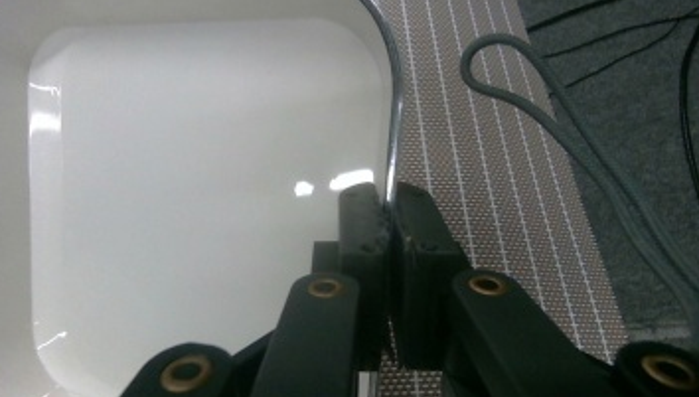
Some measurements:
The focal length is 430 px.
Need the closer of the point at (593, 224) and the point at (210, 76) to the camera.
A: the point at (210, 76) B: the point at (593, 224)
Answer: A
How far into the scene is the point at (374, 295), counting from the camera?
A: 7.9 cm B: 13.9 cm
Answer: A
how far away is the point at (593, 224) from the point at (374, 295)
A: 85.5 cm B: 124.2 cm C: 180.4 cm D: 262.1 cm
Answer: A
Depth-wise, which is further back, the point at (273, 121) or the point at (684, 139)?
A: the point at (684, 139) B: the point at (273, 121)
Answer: A
